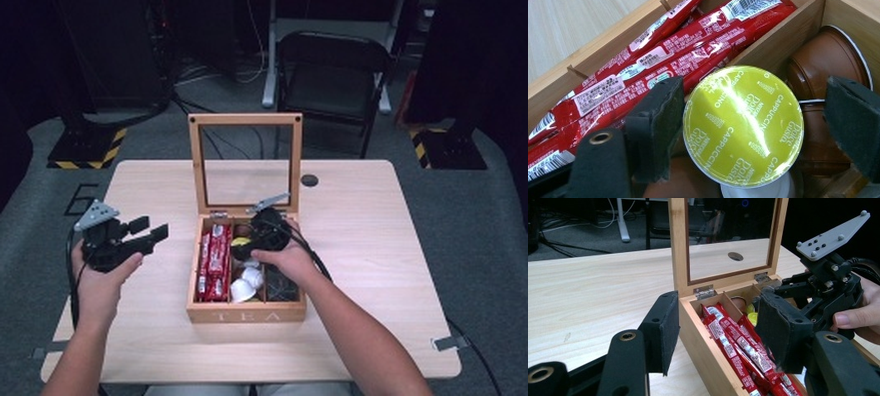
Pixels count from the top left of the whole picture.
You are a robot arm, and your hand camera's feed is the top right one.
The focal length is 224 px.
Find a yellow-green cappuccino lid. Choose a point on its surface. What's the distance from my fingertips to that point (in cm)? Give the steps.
Where the fingertips would meet: pixel (752, 87), depth ≈ 11.2 cm
Yellow-green cappuccino lid: pixel (744, 116), depth ≈ 9.7 cm
Ahead = object depth - fingertip depth = 9.7 - 11.2 = -1.5 cm
Right of the fingertips ≈ -0.5 cm
Down from the fingertips ≈ 1.2 cm
Straight-line distance = √(ahead² + right² + down²) = √((-1.5)² + (-0.5)² + 1.2²) = 2.0 cm
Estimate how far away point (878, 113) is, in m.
0.061
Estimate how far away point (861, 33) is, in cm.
11.4
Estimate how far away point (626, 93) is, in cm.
11.0
